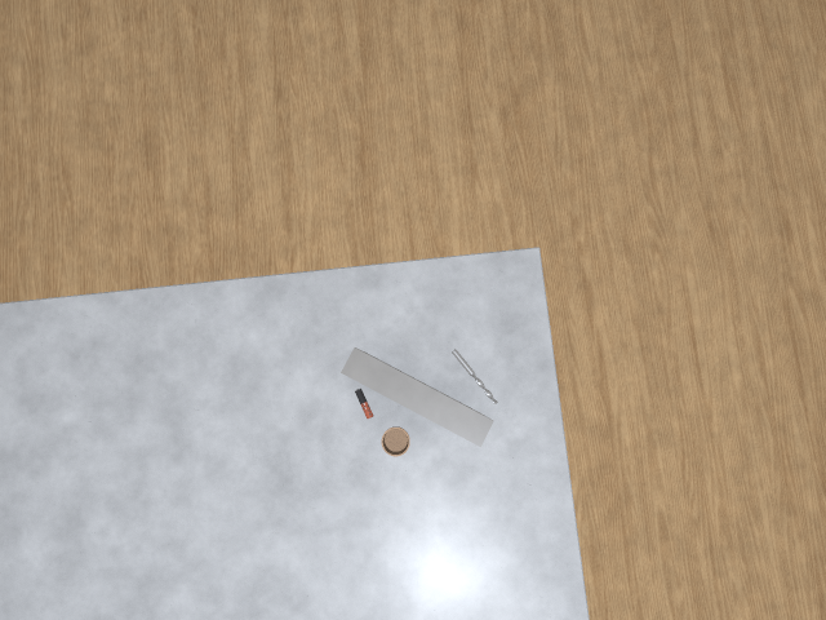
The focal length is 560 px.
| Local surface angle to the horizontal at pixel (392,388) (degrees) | 0 degrees |
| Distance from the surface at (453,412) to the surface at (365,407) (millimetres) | 184 mm |
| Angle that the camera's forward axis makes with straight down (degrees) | 6 degrees |
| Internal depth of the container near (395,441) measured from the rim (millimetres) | 23 mm |
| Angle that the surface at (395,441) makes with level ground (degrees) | 0 degrees |
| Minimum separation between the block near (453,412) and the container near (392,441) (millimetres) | 35 mm |
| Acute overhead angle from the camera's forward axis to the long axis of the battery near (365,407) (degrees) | 28 degrees |
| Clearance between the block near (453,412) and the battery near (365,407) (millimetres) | 14 mm |
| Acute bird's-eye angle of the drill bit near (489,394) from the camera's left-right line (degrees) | 51 degrees |
